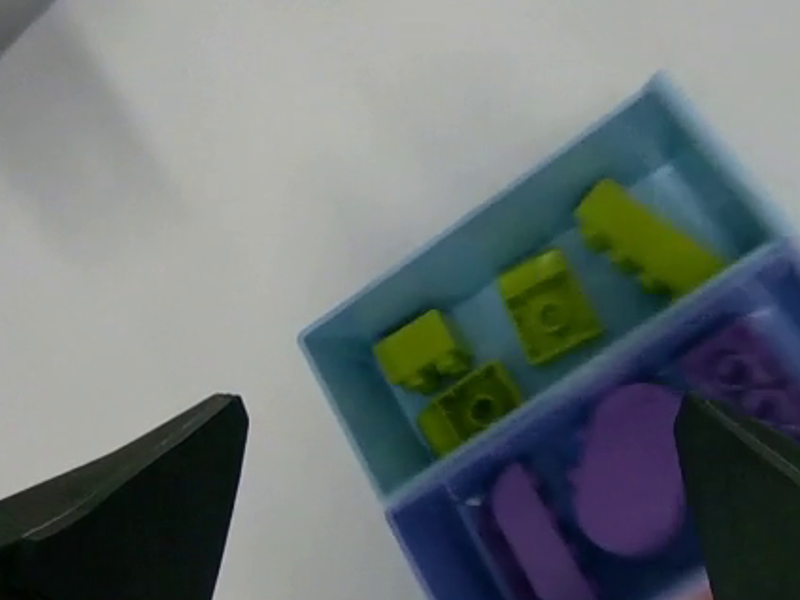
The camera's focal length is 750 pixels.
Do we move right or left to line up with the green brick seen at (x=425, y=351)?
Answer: left
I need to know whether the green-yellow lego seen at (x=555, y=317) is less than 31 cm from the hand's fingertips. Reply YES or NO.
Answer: YES
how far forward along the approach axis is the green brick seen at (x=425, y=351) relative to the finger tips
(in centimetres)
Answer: 10.4
